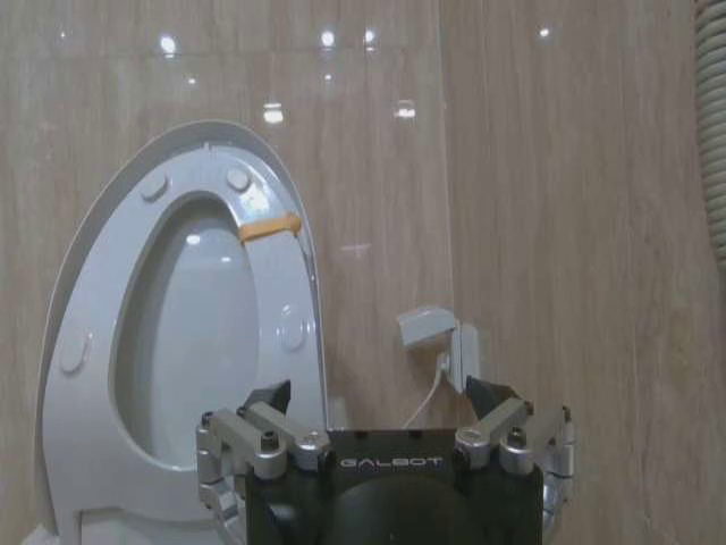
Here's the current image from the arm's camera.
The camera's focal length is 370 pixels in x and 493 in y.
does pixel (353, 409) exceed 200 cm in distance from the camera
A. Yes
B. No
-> B.
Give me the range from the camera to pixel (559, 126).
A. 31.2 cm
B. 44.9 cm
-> B.
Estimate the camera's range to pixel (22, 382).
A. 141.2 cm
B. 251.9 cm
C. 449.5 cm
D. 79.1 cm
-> D.
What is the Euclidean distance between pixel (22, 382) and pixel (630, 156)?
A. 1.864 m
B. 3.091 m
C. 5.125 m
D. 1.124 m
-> D.
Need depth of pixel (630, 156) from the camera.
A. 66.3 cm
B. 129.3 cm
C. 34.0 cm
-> C.
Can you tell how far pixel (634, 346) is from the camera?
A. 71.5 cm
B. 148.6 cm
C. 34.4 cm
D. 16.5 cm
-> C.
